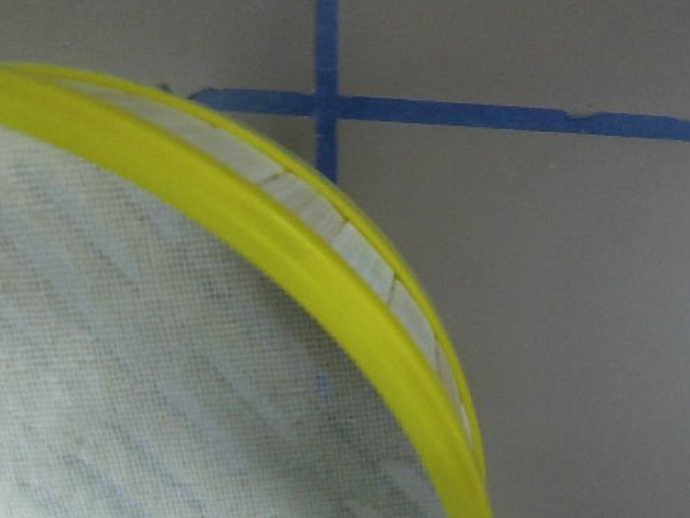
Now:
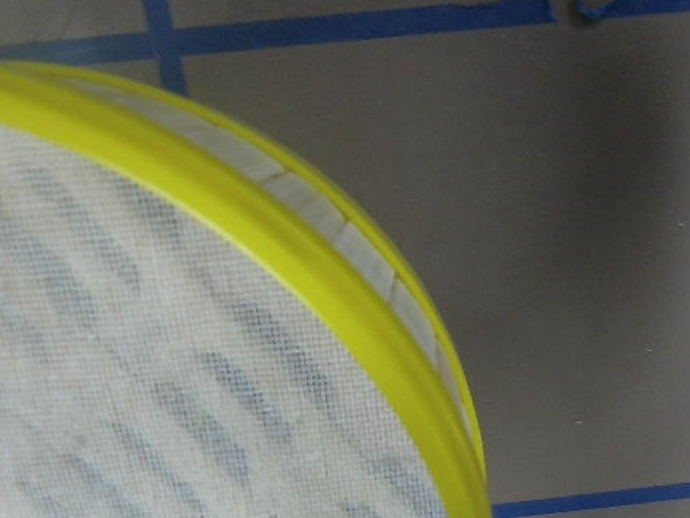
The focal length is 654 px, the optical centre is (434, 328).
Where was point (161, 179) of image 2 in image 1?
moved
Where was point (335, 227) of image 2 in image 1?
moved
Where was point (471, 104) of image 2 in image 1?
hidden
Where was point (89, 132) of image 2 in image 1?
moved
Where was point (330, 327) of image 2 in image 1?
moved
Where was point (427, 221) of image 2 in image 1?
hidden
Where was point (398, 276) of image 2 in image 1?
moved
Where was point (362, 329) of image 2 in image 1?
moved
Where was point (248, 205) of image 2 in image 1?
moved
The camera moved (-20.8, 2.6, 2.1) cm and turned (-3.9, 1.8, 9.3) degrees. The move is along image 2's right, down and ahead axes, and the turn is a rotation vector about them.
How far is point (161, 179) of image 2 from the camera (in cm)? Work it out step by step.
In image 1: it moved, so can't triangulate
Depth by eye ~ 10.1 cm
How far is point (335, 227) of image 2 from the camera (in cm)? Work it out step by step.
In image 1: it moved, so can't triangulate
Depth by eye ~ 14.2 cm
